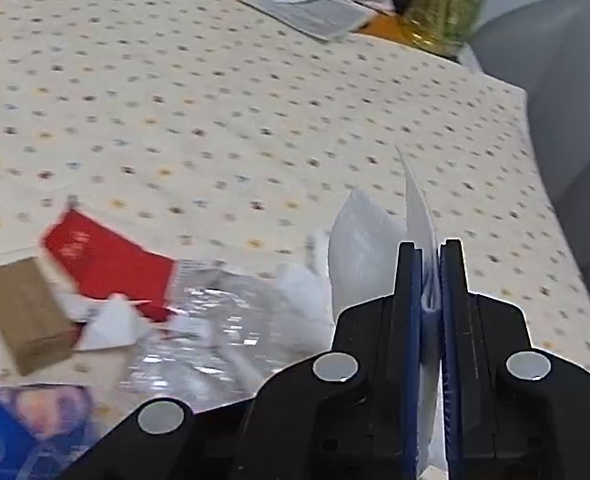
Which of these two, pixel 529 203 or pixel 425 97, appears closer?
pixel 529 203

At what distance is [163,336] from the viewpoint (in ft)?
0.830

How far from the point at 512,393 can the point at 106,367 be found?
0.228 m

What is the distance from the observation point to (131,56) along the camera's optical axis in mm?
441

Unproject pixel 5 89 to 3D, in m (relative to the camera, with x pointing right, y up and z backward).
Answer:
(-0.221, 0.095, -0.367)

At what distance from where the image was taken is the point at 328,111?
18.89 inches

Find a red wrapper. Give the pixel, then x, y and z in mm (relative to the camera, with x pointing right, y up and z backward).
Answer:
[96,252], at (-111, -11, -299)

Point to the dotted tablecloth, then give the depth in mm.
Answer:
[106,99], 397 mm

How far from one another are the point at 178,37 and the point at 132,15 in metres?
0.056

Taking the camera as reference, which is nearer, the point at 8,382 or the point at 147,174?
the point at 8,382

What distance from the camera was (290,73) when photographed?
0.506 m

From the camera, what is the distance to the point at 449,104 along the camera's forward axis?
1.837 feet

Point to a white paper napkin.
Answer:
[419,213]

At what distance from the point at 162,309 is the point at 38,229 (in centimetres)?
10.1

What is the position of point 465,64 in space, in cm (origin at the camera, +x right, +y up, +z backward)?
(21.9, 22.6, -67.5)

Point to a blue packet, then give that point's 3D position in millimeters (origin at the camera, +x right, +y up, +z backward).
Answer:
(10, 440), at (-121, -88, -202)

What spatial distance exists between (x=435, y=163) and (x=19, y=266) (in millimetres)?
350

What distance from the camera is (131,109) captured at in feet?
1.308

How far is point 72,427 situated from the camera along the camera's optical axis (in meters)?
0.219

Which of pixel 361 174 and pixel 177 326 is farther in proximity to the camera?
pixel 361 174

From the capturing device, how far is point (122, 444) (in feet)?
0.223
